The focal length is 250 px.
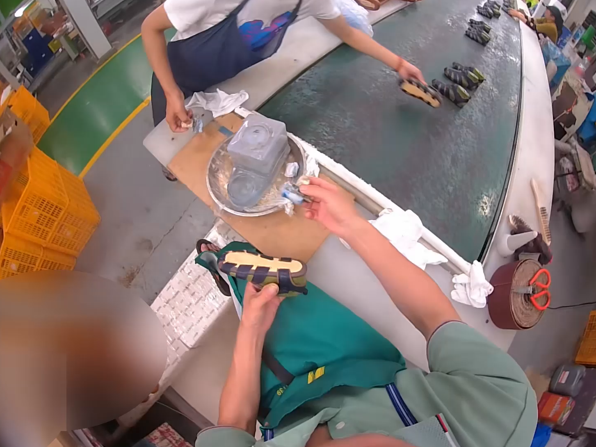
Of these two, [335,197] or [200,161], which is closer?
[335,197]

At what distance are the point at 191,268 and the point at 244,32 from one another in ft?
2.94

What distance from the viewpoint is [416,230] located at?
0.56m

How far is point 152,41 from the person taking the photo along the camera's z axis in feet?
1.27

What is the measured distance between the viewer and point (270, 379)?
0.42m

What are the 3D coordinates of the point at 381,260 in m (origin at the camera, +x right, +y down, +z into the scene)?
(0.142, 0.063, 0.408)

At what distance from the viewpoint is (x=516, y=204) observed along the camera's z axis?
0.59 meters

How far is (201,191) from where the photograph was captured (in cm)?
59.6

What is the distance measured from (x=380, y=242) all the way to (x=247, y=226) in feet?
1.04

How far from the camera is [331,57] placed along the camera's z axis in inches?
31.38

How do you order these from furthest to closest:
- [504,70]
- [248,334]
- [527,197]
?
[504,70] > [527,197] > [248,334]

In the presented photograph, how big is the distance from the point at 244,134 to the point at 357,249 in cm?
33.8

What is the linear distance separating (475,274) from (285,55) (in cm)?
90.2

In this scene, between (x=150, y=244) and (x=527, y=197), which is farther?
(x=150, y=244)

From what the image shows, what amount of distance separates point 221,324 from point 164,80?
89.1cm

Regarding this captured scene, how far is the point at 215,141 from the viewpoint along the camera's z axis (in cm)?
65.4

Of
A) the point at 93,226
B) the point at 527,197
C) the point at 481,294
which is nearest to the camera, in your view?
the point at 481,294

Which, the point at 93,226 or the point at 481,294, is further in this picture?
the point at 93,226

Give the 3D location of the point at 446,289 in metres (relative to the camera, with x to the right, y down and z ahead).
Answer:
(0.371, 0.170, 0.539)

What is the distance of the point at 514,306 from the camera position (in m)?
0.41

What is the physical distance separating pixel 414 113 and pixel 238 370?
89.7 cm

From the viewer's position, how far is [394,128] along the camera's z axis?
73.1 cm

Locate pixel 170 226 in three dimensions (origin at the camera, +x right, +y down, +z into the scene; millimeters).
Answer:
(-774, 25, 1393)
